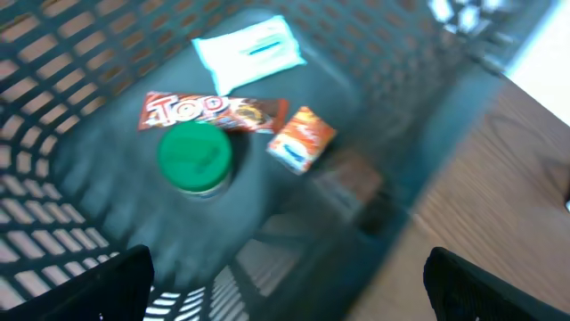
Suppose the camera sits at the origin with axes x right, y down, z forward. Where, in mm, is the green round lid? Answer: (-85, -3, 267)
